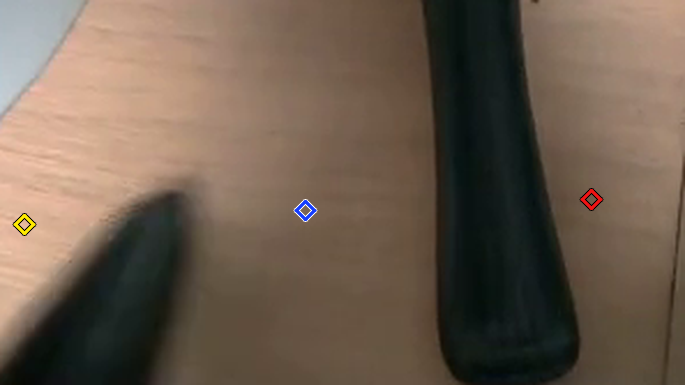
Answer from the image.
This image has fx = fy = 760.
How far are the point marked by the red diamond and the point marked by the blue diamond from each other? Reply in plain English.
The estimated distance from the point marked by the blue diamond to the point marked by the red diamond is 6.1 cm.

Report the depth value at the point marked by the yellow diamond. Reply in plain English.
The distance from the camera to the point marked by the yellow diamond comes out to 16.1 cm.

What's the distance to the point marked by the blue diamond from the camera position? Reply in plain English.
The range from the camera to the point marked by the blue diamond is 16.1 cm.

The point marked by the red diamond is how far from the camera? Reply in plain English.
The point marked by the red diamond sits 15.8 cm from the camera.

